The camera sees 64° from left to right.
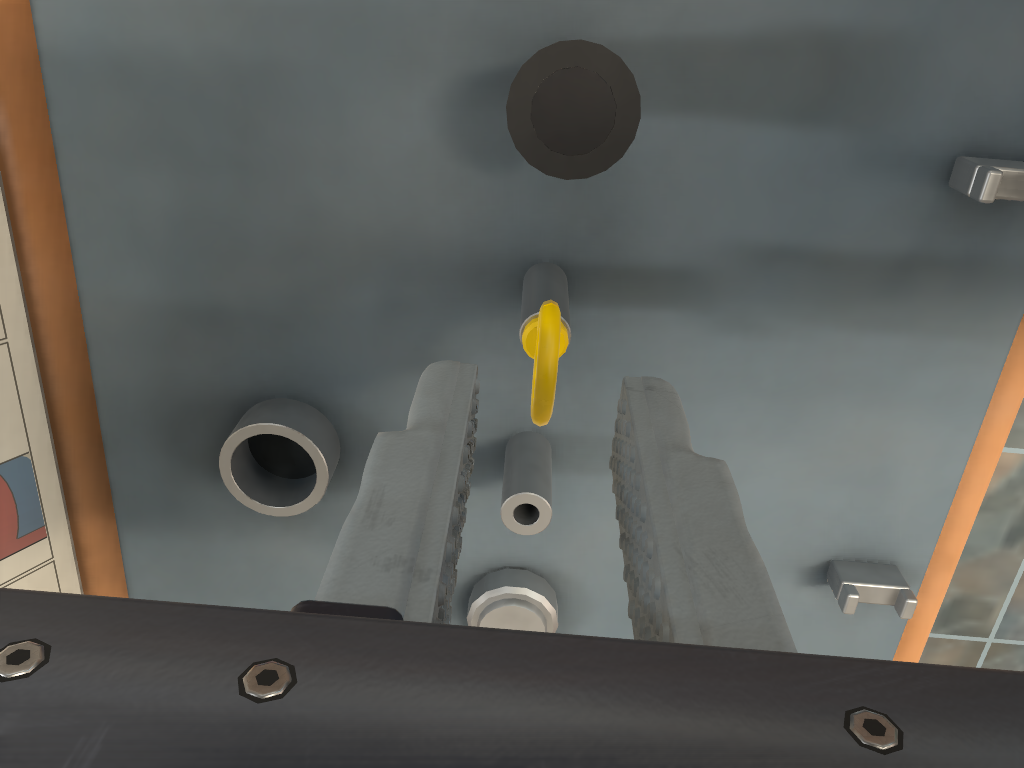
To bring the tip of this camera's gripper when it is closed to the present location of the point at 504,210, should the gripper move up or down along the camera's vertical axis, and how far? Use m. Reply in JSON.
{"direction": "up", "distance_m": 0.053}

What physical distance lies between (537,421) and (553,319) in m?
0.02

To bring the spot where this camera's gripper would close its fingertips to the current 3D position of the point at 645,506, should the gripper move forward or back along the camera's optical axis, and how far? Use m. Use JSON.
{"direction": "back", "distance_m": 0.043}

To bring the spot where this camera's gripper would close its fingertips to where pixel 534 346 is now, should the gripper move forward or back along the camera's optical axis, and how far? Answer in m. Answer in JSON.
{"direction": "forward", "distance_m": 0.032}

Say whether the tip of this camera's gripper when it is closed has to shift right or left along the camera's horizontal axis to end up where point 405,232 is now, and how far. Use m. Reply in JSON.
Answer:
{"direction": "left", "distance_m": 0.036}

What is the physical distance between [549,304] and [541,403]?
2.2cm

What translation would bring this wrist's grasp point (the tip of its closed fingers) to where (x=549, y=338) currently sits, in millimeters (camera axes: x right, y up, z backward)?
(1, 15, -8)

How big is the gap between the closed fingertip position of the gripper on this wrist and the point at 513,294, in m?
0.08

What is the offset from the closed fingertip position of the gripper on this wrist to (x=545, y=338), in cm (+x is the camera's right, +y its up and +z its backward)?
(0.0, 1.5, -0.8)

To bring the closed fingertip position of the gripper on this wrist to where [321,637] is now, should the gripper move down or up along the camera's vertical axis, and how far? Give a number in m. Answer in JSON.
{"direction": "down", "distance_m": 0.017}

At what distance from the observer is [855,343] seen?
23.7 cm

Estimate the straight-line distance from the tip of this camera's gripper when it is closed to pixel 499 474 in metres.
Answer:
0.10

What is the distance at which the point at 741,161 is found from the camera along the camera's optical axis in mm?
216

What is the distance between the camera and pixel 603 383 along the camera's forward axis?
246 millimetres

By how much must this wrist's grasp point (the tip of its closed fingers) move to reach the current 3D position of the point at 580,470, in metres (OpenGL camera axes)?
(0.015, -0.021, -0.096)

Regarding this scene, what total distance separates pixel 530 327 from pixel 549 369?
0.083ft

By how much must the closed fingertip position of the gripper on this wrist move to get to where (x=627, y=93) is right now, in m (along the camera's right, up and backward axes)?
(0.014, 0.059, 0.012)

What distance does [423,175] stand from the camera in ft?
0.72

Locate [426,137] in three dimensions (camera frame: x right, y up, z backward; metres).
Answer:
(-0.022, 0.064, -0.216)
